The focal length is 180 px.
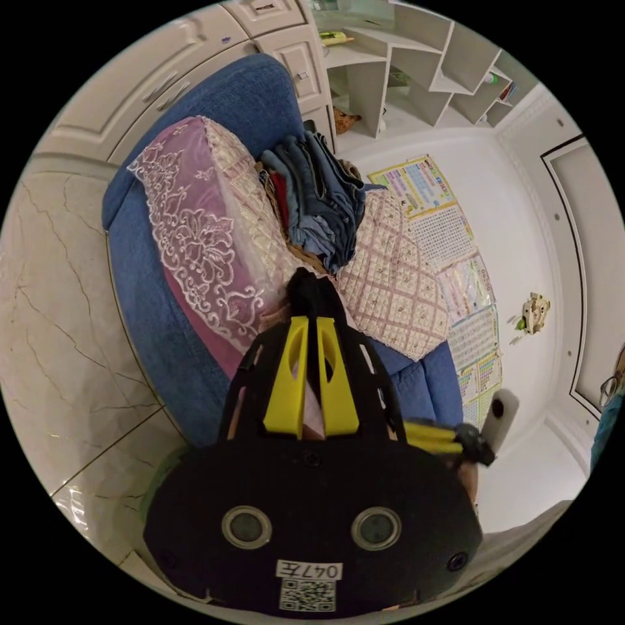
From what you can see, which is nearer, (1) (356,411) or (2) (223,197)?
(1) (356,411)

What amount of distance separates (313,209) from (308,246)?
16.5 centimetres

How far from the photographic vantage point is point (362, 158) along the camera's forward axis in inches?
63.92

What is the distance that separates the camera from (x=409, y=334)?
4.180 ft

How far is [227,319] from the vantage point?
1.113 ft

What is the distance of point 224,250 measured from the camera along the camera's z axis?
340 millimetres

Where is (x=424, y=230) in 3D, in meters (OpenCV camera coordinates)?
(1.207, -0.992, 1.702)

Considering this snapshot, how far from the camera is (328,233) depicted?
694mm

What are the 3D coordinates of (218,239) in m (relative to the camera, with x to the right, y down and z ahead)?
(-0.208, -0.169, 0.336)

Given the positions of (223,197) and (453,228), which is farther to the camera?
(453,228)

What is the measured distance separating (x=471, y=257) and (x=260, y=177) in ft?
7.539

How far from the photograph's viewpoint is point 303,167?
519 millimetres

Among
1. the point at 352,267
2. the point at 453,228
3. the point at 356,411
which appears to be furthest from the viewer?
the point at 453,228

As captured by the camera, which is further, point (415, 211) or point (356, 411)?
point (415, 211)

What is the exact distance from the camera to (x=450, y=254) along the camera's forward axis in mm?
1682

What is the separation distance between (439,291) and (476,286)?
0.971 meters

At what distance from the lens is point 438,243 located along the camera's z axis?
1.693 meters

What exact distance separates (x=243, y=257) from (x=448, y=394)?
203.7 centimetres

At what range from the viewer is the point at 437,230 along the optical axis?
166.3cm

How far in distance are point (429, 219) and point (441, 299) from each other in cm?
104.9

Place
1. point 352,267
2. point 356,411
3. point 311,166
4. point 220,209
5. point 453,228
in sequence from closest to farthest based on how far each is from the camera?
1. point 356,411
2. point 220,209
3. point 311,166
4. point 352,267
5. point 453,228

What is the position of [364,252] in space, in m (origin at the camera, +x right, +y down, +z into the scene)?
(0.338, -0.468, 1.197)

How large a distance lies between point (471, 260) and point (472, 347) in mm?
1070
